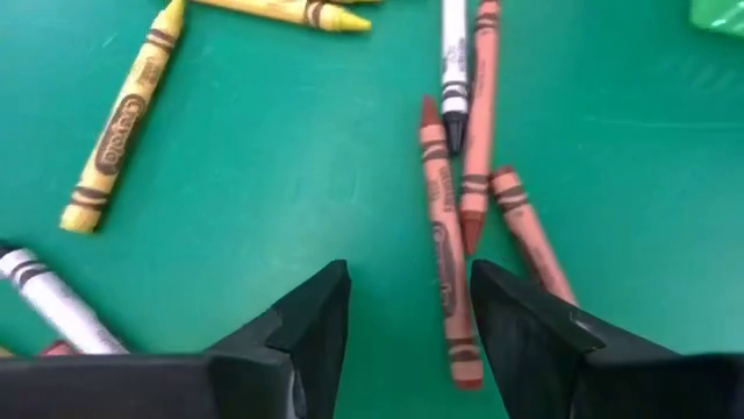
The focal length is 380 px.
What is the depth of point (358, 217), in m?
0.119
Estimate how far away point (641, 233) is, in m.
0.117
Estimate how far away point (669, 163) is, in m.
0.122
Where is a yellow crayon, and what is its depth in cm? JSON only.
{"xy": [91, 193], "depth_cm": 11.8}
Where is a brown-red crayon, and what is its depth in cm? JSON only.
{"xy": [520, 215], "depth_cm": 11.4}
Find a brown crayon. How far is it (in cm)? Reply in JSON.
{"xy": [466, 366], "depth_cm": 10.6}
